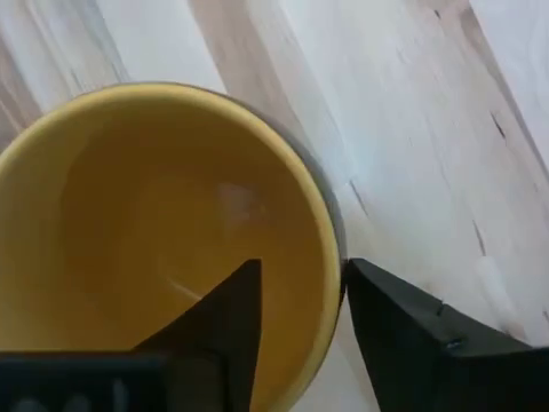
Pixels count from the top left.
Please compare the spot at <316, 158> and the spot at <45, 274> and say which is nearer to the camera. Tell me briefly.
That would be the spot at <45, 274>.

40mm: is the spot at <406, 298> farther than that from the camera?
yes

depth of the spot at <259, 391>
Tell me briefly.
Close to 92mm.

